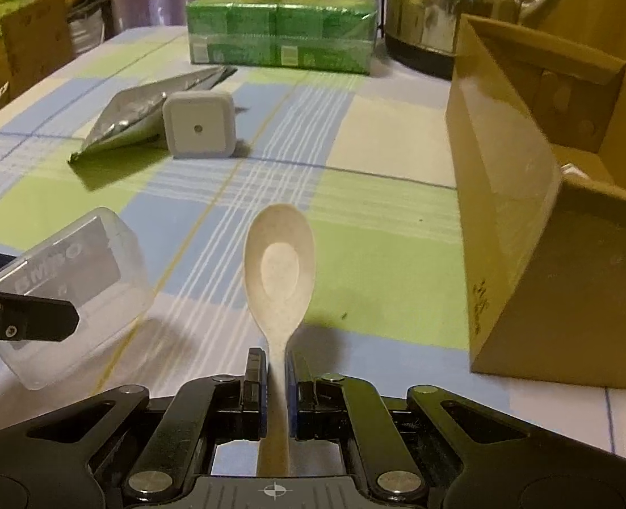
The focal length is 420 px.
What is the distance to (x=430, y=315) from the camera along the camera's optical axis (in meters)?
0.251

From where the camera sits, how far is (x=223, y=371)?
0.216m

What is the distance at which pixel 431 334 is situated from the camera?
0.240 m

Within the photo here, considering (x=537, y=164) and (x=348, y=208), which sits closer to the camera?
(x=537, y=164)

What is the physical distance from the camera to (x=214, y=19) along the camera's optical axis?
50.1 centimetres

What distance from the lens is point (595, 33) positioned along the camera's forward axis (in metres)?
0.562

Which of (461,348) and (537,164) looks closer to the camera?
(537,164)

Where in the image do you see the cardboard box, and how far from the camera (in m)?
(559, 217), 0.145 m

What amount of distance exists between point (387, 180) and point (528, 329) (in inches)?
7.80

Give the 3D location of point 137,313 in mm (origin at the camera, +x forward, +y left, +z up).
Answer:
(199, 87, -30)

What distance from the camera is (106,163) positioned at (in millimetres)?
363

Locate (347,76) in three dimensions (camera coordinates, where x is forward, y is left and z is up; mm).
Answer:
(528, -49, 234)

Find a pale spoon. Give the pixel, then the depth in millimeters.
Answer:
(280, 268), 177 millimeters

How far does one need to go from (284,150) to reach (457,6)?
0.357m

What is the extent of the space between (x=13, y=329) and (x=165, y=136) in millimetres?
308

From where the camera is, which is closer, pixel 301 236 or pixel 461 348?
pixel 301 236

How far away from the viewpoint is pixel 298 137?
0.404m

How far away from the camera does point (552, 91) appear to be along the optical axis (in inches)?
15.31

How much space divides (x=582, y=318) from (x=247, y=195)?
253 mm
